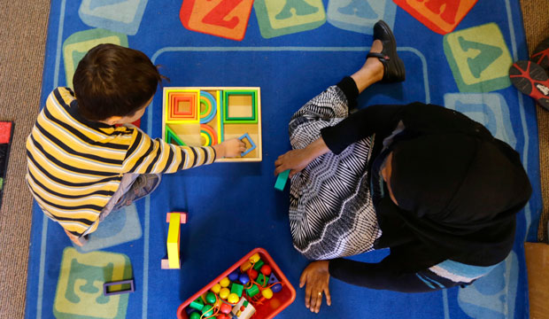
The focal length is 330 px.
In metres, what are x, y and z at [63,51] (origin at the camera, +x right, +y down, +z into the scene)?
(-0.75, -0.38, 1.19)

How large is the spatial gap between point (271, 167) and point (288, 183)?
8cm

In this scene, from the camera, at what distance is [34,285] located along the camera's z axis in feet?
3.52

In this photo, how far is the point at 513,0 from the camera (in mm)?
1312

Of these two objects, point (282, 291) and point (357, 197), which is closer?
point (357, 197)

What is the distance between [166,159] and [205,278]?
18.9 inches

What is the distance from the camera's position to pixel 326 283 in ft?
3.52

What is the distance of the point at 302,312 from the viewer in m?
1.10

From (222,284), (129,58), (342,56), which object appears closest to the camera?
(129,58)

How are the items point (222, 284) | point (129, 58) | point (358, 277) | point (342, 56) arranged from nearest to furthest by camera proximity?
point (129, 58) → point (358, 277) → point (222, 284) → point (342, 56)

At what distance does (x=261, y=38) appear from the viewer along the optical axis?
48.5 inches

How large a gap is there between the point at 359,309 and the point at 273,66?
0.89 metres

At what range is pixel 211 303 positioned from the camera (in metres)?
1.01

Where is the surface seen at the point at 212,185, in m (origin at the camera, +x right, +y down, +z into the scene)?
(-0.21, 0.09, 1.15)

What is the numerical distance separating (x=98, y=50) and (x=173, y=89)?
0.41 m

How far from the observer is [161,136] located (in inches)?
45.3

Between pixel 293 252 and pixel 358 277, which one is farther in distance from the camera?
pixel 293 252

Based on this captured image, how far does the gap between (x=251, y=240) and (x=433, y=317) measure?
66 cm

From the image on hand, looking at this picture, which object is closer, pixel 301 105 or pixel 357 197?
pixel 357 197

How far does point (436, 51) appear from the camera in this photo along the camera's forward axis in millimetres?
1258

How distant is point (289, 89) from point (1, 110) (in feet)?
3.29

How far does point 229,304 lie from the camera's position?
1.01 meters

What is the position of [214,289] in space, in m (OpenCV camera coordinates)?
(-0.19, 0.40, 1.04)
